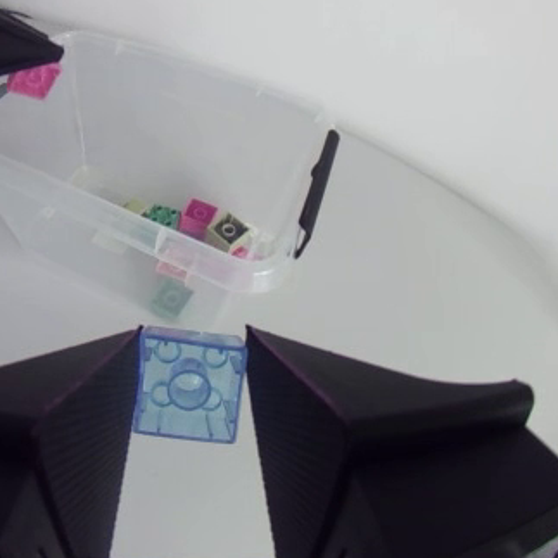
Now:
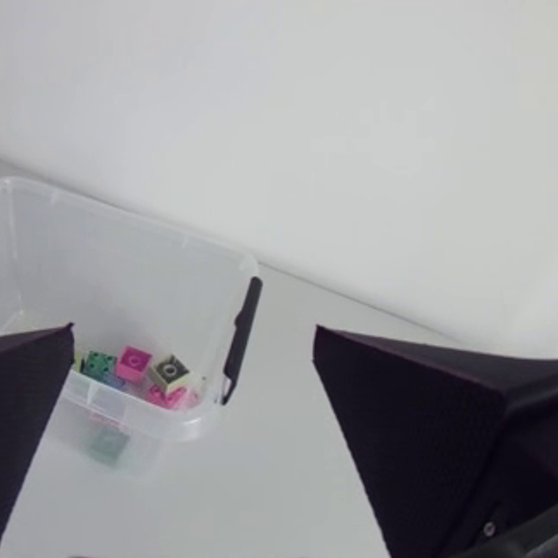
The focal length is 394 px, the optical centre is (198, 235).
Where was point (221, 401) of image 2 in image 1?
[294, 254]
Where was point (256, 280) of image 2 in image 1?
[333, 134]
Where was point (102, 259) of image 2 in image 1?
[170, 109]
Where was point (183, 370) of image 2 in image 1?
[243, 229]
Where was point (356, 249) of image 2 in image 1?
[428, 121]
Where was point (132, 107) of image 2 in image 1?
out of view
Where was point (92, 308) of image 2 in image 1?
[157, 161]
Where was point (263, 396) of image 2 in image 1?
[327, 259]
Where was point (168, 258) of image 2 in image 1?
[239, 107]
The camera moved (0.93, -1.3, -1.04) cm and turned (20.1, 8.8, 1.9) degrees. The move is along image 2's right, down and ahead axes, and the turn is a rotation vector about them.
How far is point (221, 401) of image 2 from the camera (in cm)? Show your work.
In image 1: (294, 254)
Lens distortion: too large to triangulate
Depth by eye ≈ 22.3 cm
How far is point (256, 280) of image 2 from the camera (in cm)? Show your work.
In image 1: (333, 134)
Lens distortion: too large to triangulate
Depth by eye ≈ 30.7 cm
